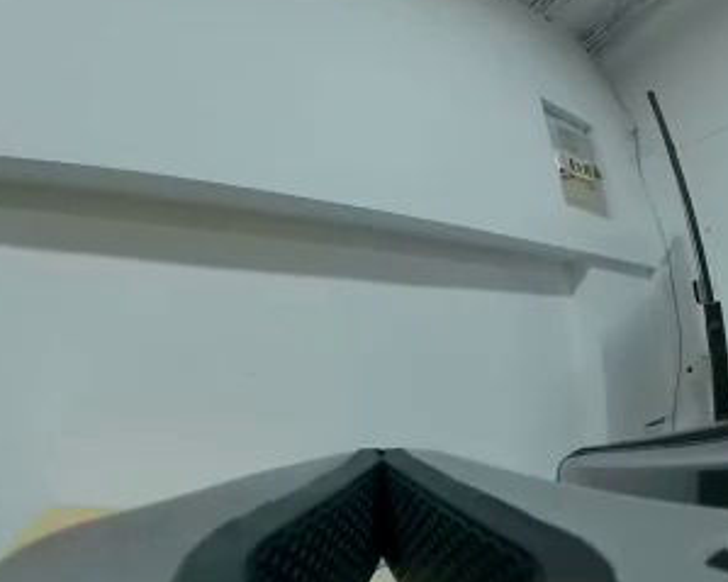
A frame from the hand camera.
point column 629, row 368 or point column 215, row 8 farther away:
Point column 629, row 368
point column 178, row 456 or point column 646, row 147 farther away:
Point column 646, row 147
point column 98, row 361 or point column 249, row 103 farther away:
Point column 249, row 103
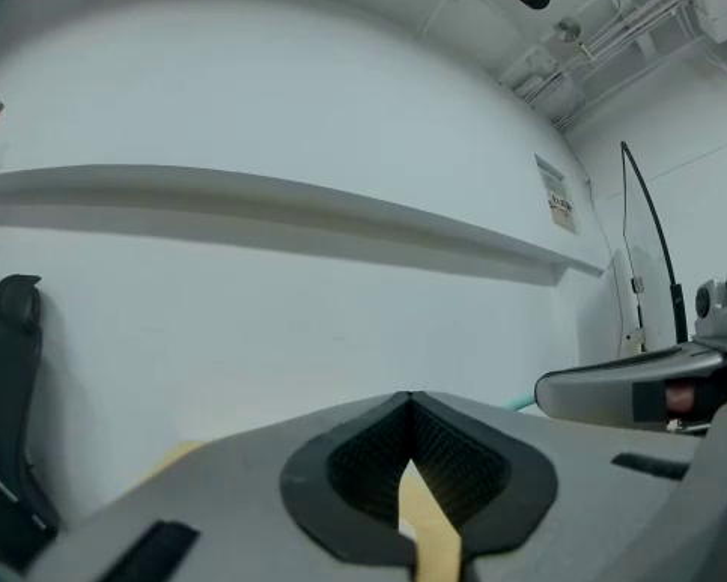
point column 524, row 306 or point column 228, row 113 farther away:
Point column 524, row 306
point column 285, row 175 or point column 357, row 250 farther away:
Point column 357, row 250
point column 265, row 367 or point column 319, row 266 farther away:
Point column 319, row 266
